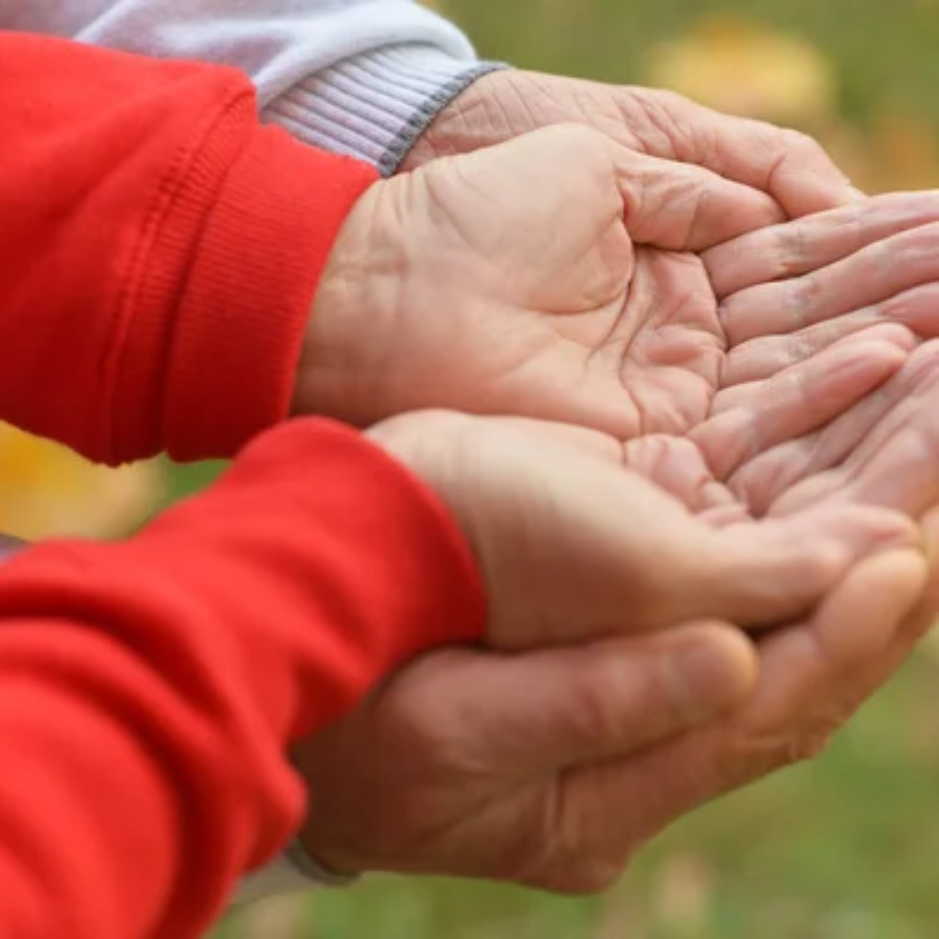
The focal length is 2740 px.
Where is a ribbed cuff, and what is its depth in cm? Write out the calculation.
Pixel: (248, 285)
Edge pixels: (196, 457), (290, 137)
Size in pixels = √((290 − 196)² + (457 − 137)²) = 334 px
True size ≈ 8.7 cm
Distance = focal length × true size ÷ size in pixels = 2740 × 8.7 ÷ 334 = 71.4 cm
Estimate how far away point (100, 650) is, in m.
0.58
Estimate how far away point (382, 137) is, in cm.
79.7
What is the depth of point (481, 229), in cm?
73.5
